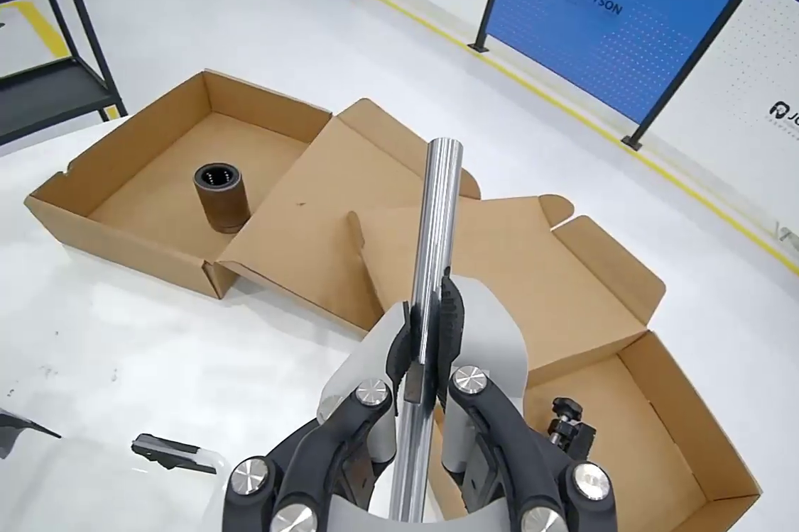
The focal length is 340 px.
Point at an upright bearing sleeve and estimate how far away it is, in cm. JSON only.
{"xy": [223, 200], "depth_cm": 38.4}
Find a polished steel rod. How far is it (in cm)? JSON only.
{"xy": [441, 215], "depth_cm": 13.0}
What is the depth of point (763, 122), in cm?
176.1
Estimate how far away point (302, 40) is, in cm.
202.9
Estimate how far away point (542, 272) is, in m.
0.450
